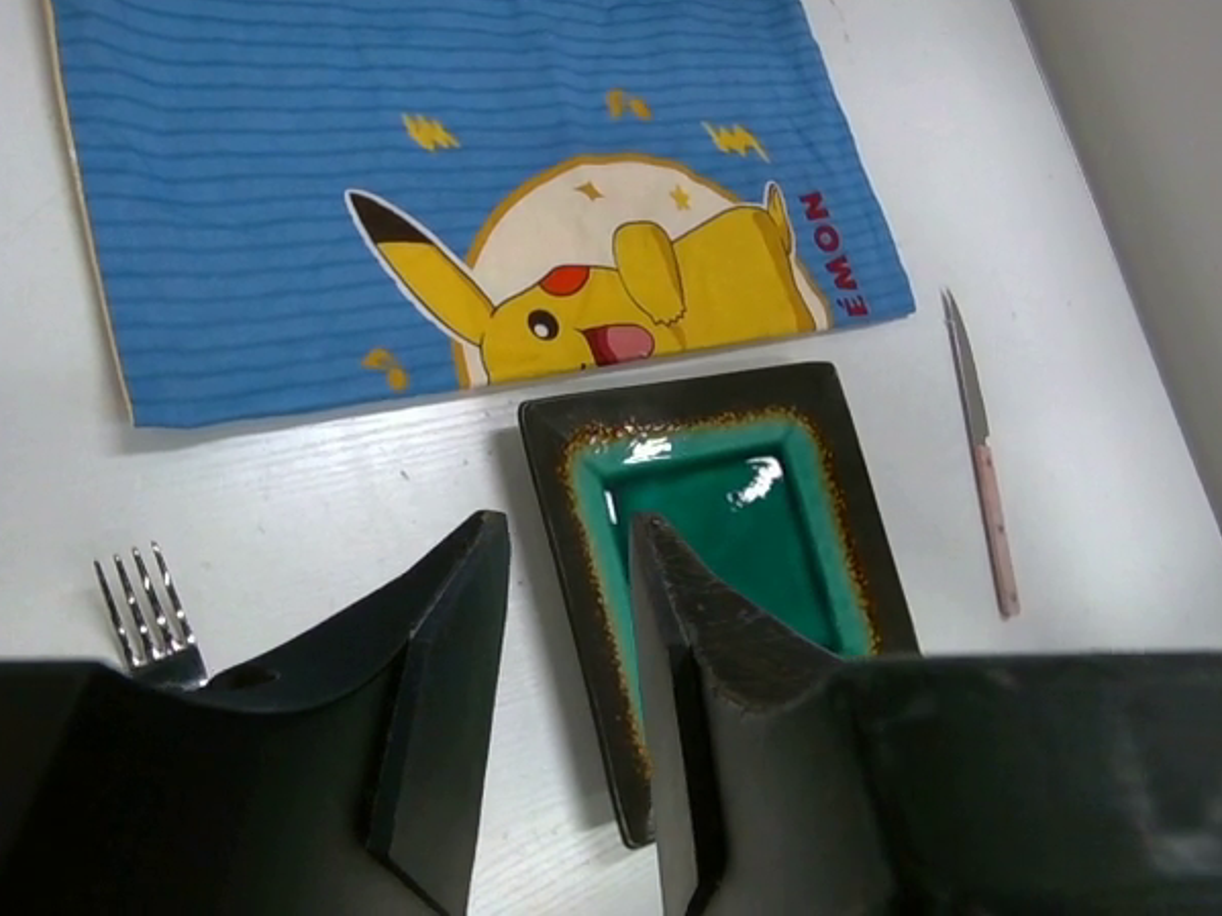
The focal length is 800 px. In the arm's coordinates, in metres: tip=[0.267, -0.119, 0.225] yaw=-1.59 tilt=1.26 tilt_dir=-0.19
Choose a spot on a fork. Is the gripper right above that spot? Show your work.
Fork: at (162, 659)
Going straight down, the gripper lands at: (350, 627)
Offset right in the picture ≈ -0.068 m
Offset up in the picture ≈ -0.014 m
Picture right, in the arm's axes = (cos(yaw), sin(yaw)) = (cos(-1.59), sin(-1.59)) = (-0.019, -1.000)
Picture up, in the arm's axes = (-sin(yaw), cos(yaw)) = (1.000, -0.019)
Move = offset right · picture right + offset up · picture up = -0.068 · (-0.019, -1.000) + (-0.014) · (1.000, -0.019) = (-0.013, 0.068) m
New position = tip + move = (0.267, -0.119) + (-0.013, 0.068) = (0.254, -0.051) m
Length of the move = √((-0.013)² + 0.068²) = 0.069 m
Lined up (within 0.02 m)? 0.069 ≥ 0.02, so no
